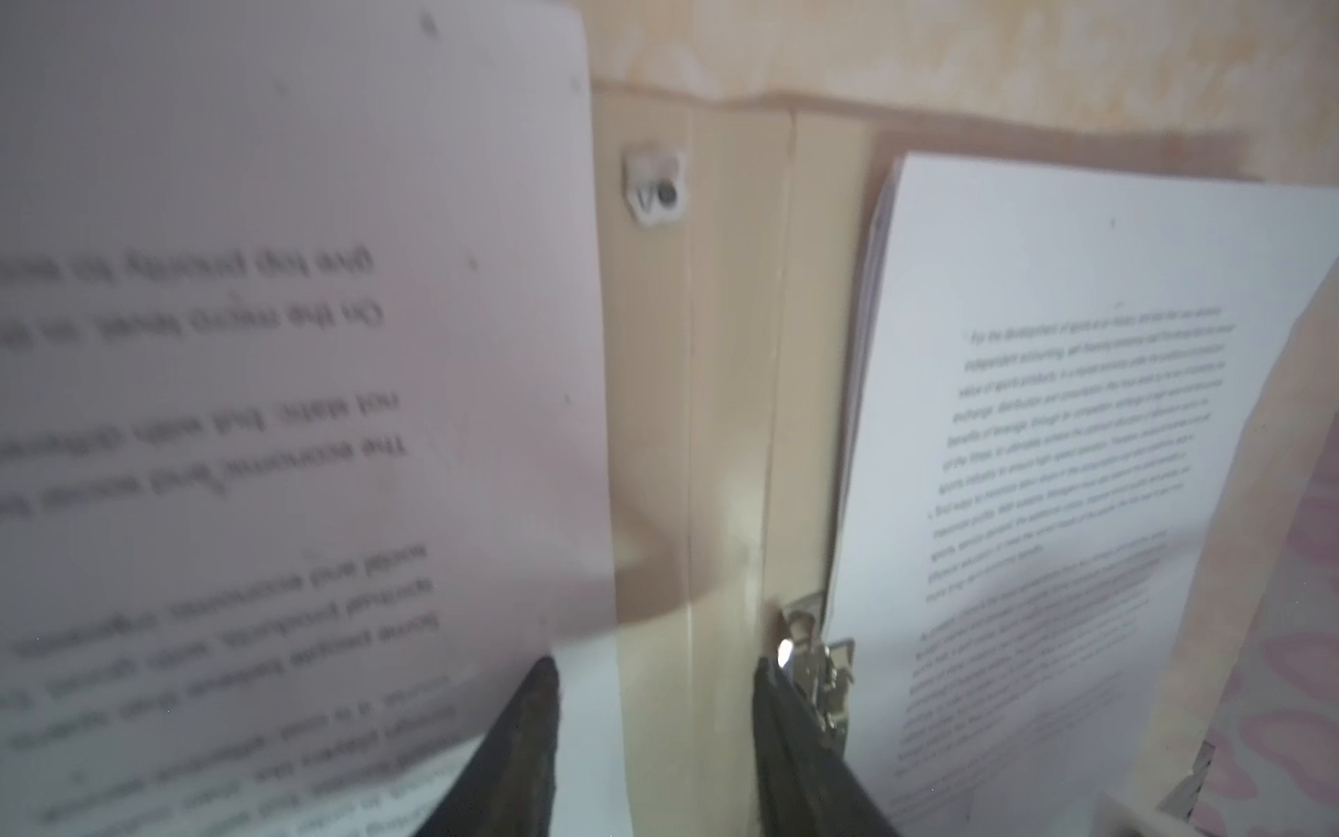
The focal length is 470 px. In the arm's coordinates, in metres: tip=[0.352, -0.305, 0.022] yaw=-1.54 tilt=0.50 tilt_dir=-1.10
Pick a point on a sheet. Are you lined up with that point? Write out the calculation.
Sheet: at (290, 326)
Going straight down, the gripper lands at: (627, 651)
Gap right in the picture ≈ -0.050 m
Gap up in the picture ≈ 0.069 m
Picture right, in the arm's axes = (cos(yaw), sin(yaw)) = (cos(-1.54), sin(-1.54)) = (0.031, -1.000)
Picture up, in the arm's axes = (-sin(yaw), cos(yaw)) = (1.000, 0.031)
Move = gap right × picture right + gap up × picture up = -0.050 × (0.031, -1.000) + 0.069 × (1.000, 0.031) = (0.067, 0.052) m
Target = tip + move = (0.352, -0.305) + (0.067, 0.052) = (0.419, -0.253) m
Distance to move = √(0.067² + 0.052²) = 0.085 m
Lined up (within 0.02 m)? 0.085 ≥ 0.02, so no
